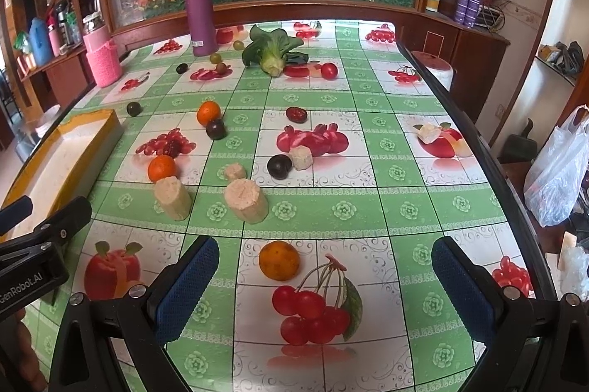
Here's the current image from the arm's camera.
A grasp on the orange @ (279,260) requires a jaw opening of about 3.2cm.
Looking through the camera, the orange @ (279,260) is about 17.8cm away.
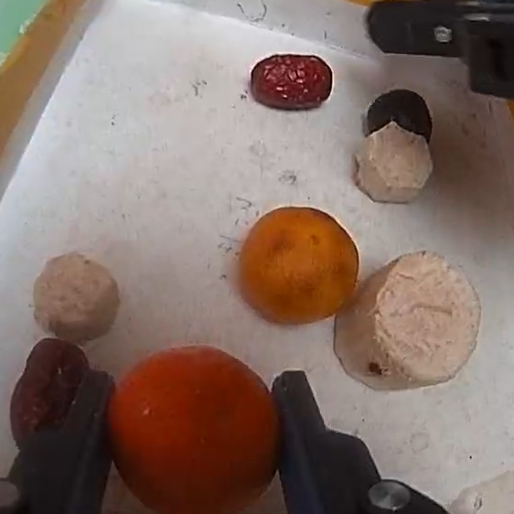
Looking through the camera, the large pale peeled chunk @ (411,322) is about 13.3cm away.
